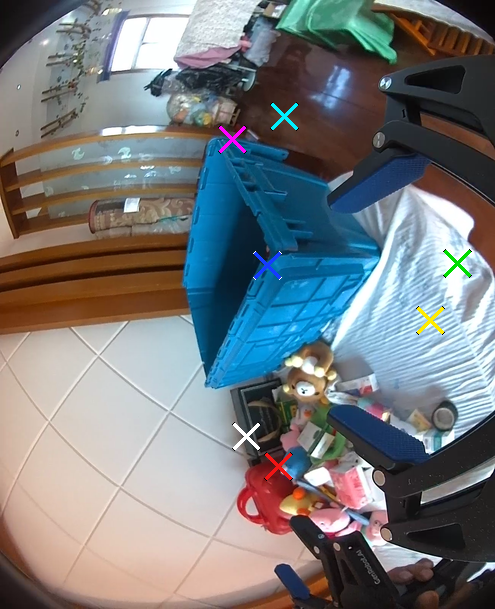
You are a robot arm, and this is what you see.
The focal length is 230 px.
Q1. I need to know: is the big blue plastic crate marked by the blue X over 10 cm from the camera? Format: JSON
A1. {"result": true}

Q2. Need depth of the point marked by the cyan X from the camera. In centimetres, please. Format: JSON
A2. {"result_cm": 177.2}

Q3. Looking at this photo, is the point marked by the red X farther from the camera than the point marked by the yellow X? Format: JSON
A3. {"result": true}

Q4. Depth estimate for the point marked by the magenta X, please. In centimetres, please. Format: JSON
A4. {"result_cm": 43.6}

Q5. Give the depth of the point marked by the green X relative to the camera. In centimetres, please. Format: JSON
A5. {"result_cm": 32.2}

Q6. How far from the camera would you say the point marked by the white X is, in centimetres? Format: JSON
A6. {"result_cm": 79.5}

